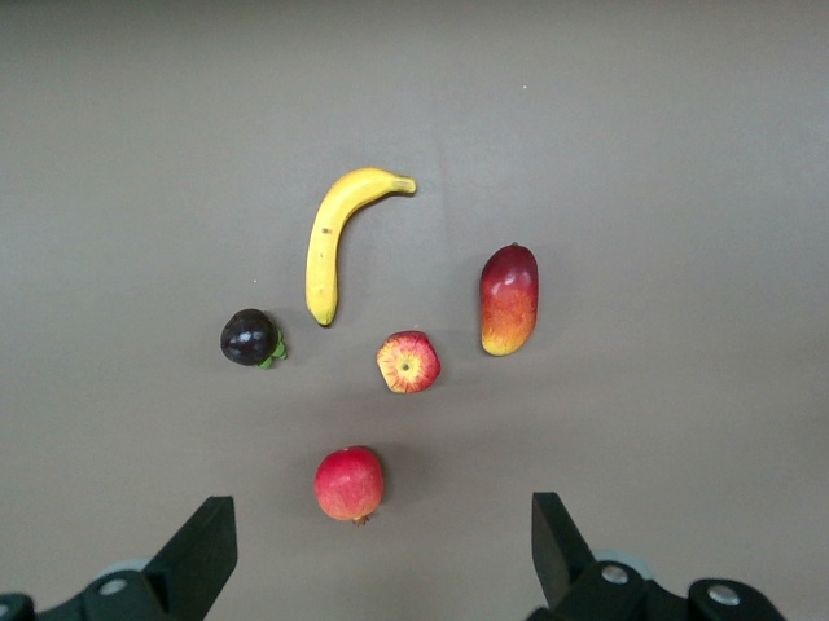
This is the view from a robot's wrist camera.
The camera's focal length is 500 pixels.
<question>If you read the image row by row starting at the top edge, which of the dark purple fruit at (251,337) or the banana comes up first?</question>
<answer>the banana</answer>
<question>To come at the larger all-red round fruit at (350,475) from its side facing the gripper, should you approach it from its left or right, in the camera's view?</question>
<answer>right</answer>
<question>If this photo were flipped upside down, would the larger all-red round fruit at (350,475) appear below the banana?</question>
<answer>no</answer>
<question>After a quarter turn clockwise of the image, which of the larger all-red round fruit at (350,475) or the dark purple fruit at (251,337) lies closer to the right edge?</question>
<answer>the dark purple fruit</answer>
